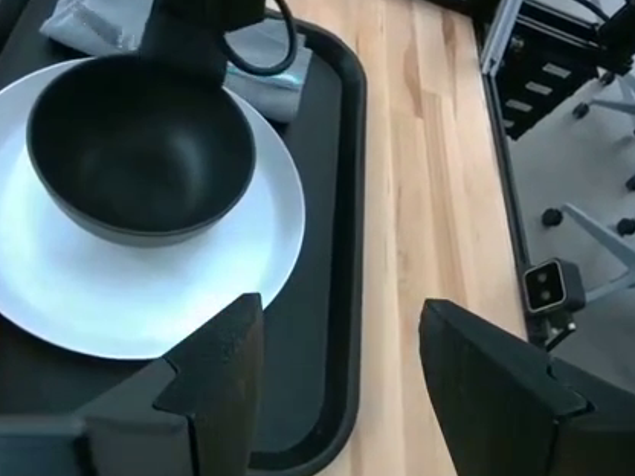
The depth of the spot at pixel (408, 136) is 21.7 inches.
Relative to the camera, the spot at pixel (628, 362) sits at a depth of 68.0 inches.
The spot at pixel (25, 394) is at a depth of 12.2 inches.
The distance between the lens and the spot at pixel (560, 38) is 28.8 inches.
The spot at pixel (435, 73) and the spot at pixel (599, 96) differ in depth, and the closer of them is the spot at pixel (435, 73).
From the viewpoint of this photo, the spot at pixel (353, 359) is 15.4 inches away.
